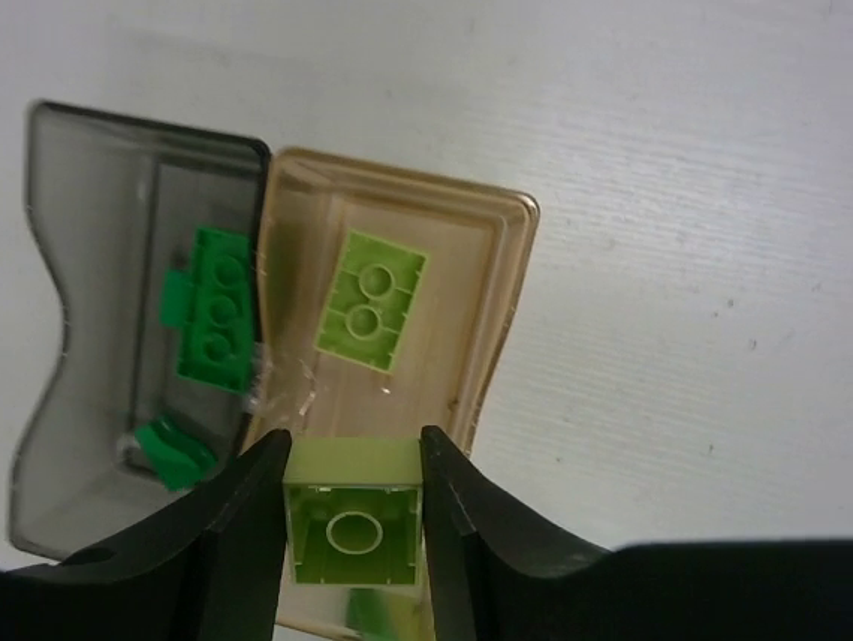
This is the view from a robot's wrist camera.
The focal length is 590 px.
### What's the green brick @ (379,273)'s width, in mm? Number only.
30

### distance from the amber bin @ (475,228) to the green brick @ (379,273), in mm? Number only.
44

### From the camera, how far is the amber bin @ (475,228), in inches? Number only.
9.2

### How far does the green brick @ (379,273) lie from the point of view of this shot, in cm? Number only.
22.0

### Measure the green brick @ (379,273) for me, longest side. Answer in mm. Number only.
46

